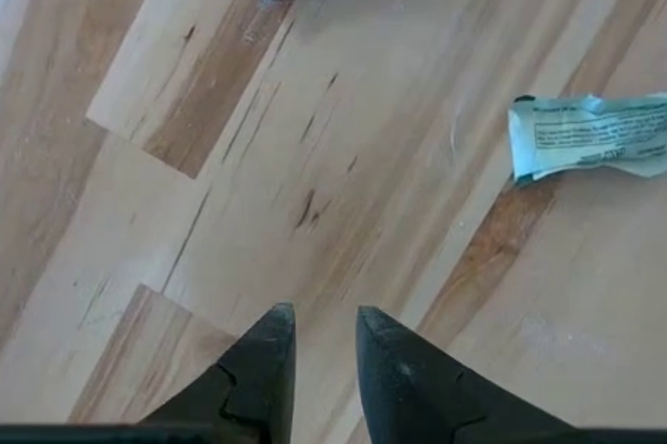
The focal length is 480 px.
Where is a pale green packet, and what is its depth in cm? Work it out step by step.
Pixel: (642, 134)
Opposite edges: (626, 100), (632, 172)
Size in pixels = √((632 - 626)² + (172 - 100)²) = 72 px
Actual size ≈ 2.2 cm
Depth = focal length · actual size / size in pixels = 480 · 2.2 / 72 = 14.7 cm
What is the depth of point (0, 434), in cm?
3.5
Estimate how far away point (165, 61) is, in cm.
15.9
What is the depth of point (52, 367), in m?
0.17
